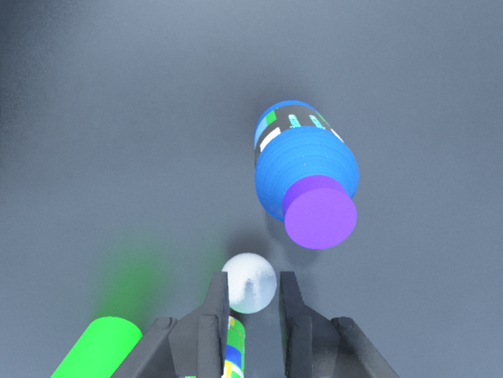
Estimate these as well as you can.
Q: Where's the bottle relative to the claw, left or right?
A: Right, I think.
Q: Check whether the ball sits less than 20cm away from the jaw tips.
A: yes
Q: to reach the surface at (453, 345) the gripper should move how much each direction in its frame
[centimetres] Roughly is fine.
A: Should be 22cm right, 21cm down and 12cm forward.
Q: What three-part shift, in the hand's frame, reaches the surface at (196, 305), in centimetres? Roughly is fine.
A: The surface at (196, 305) is 6cm left, 15cm down and 12cm forward.
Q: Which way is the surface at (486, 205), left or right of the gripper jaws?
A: Right, I think.
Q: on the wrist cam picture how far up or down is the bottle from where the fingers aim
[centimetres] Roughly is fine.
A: About 5cm up.
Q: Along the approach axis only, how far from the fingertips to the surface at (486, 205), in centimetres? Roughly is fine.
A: 12cm more.
